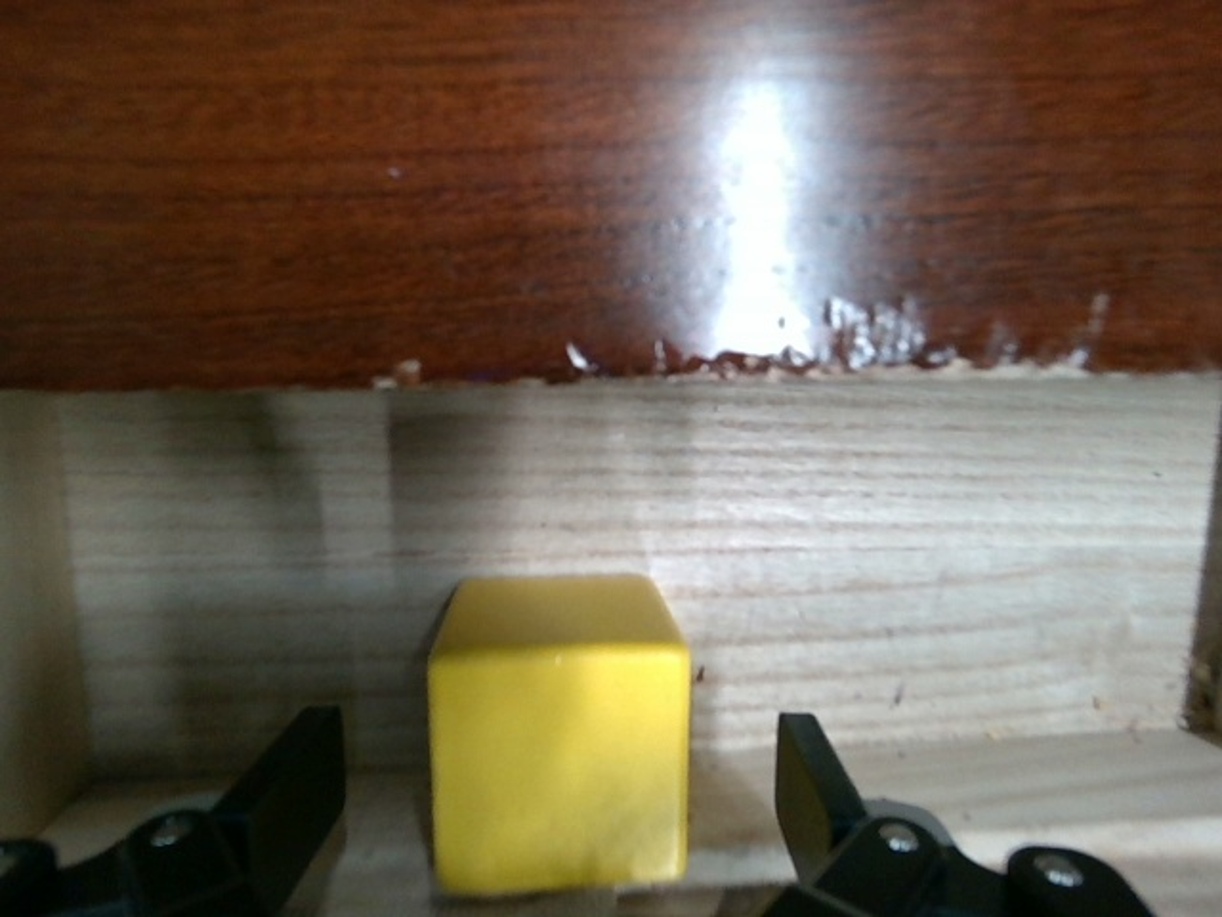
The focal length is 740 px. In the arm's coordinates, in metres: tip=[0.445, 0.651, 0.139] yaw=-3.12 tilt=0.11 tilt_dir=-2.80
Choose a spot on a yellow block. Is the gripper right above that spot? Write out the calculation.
Yellow block: pixel (558, 677)
Spot straight below the gripper: (567, 730)
Gap right in the picture ≈ -0.003 m
Gap up in the picture ≈ 0.022 m
Picture right, in the arm's axes = (cos(yaw), sin(yaw)) = (cos(-3.12), sin(-3.12)) = (-1.000, -0.022)
Picture up, in the arm's axes = (-sin(yaw), cos(yaw)) = (0.022, -1.000)
Move = gap right × picture right + gap up × picture up = -0.003 × (-1.000, -0.022) + 0.022 × (0.022, -1.000) = (0.003, -0.022) m
New position = tip + move = (0.445, 0.651) + (0.003, -0.022) = (0.448, 0.629) m
Distance to move = √(0.003² + (-0.022)²) = 0.022 m
Lined up (within 0.02 m)? 0.022 ≥ 0.02, so no
